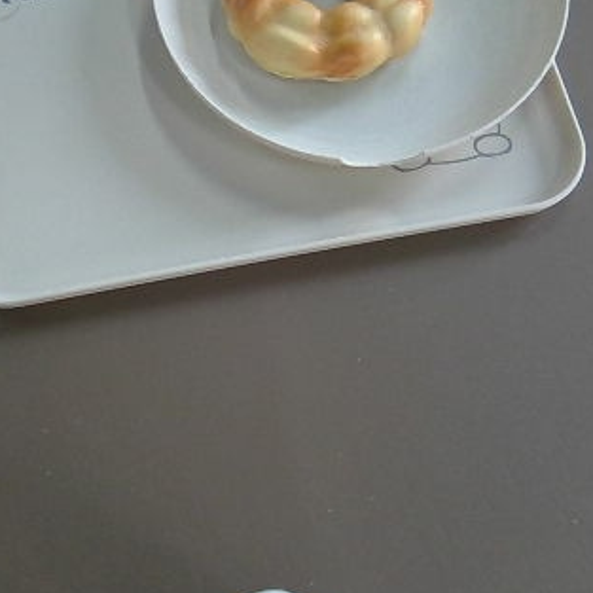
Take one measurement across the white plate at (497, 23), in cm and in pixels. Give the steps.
Real size ≈ 19.5 cm
Opposite edges: (156, 12), (565, 12)
Size in the image = 565 - 156 = 409 px
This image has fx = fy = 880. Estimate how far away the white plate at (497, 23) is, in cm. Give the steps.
Depth = focal length · real size / size in the image = 880 · 19.5 / 409 = 42.0 cm
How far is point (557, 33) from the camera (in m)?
0.41
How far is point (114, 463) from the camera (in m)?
0.38
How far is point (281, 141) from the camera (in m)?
0.41
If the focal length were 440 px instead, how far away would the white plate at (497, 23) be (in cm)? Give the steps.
Depth = focal length · real size / size in the image = 440 · 19.5 / 409 = 21.0 cm
